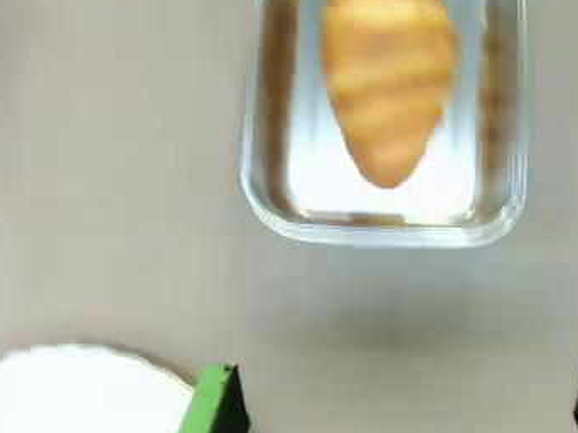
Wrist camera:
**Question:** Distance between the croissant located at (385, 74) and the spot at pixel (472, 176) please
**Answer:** Roughly 0.077 m.

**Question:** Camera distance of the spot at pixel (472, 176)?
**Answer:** Roughly 0.309 m.

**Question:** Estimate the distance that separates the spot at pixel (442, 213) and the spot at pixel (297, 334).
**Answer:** Roughly 0.100 m.

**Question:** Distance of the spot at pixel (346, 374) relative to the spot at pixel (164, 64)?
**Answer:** Roughly 0.199 m.

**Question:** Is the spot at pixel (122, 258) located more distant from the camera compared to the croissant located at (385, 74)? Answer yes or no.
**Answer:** Yes.

